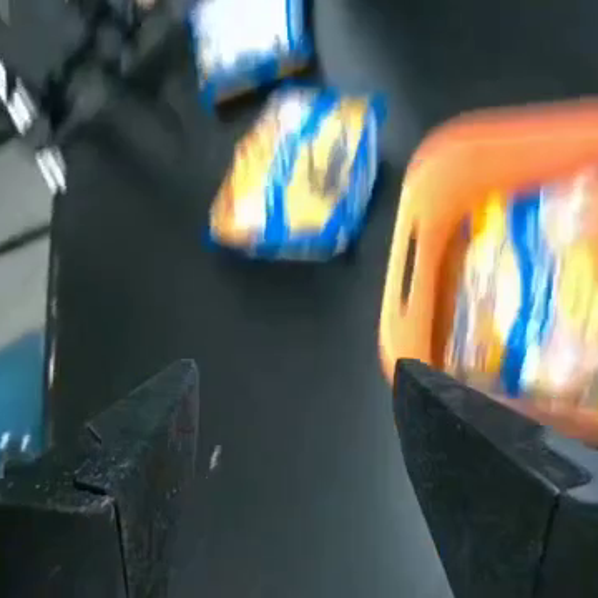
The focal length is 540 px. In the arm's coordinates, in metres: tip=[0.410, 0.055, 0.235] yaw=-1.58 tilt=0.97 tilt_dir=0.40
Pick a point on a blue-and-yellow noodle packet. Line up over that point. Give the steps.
Blue-and-yellow noodle packet: pixel (288, 208)
Where the gripper would land: (491, 514)
Gap right in the image ≈ -0.086 m
Gap up in the image ≈ 0.194 m
Image right, in the arm's axes = (cos(yaw), sin(yaw)) = (cos(-1.58), sin(-1.58)) = (-0.009, -1.000)
Image up, in the arm's axes = (-sin(yaw), cos(yaw)) = (1.000, -0.009)
Move = gap right × image right + gap up × image up = -0.086 × (-0.009, -1.000) + 0.194 × (1.000, -0.009) = (0.195, 0.084) m
Target = tip + move = (0.410, 0.055) + (0.195, 0.084) = (0.605, 0.139) m
Length of the move = √(0.195² + 0.084²) = 0.212 m
Lined up to begin with (within 0.02 m)? 0.212 ≥ 0.02, so no
